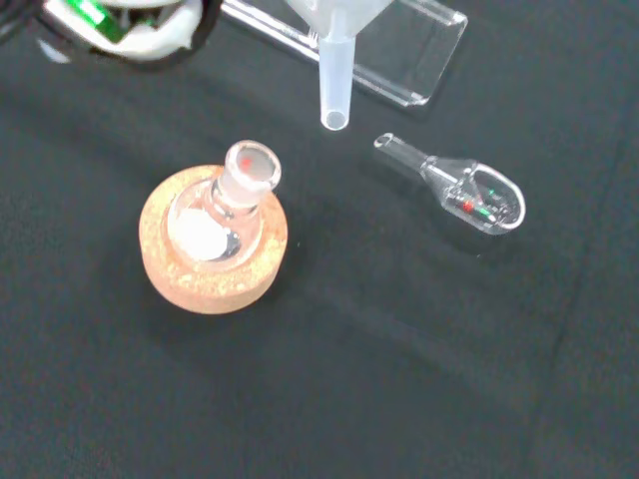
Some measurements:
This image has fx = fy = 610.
Input: Tell me which of the spot at pixel (338, 299) and the spot at pixel (68, 443) is more distant from the lens.
Output: Ranking the spot at pixel (338, 299) and the spot at pixel (68, 443) by depth, the farther comes out as the spot at pixel (338, 299).
Input: Tell me which of the spot at pixel (492, 287) and the spot at pixel (562, 53) is more distant from the lens.
Output: Ranking the spot at pixel (492, 287) and the spot at pixel (562, 53) by depth, the farther comes out as the spot at pixel (562, 53).
Input: I'd like the distance from the camera to the spot at pixel (16, 362). A rough figure will do.
Output: The depth of the spot at pixel (16, 362) is 308mm.
Input: does the camera sit more than 800mm from the spot at pixel (37, 200)
Answer yes or no.
Output: No.
Input: Using depth, how far is the spot at pixel (37, 200) from the spot at pixel (338, 299)? A rough figure will do.
Output: The direct distance between the spot at pixel (37, 200) and the spot at pixel (338, 299) works out to 180mm.
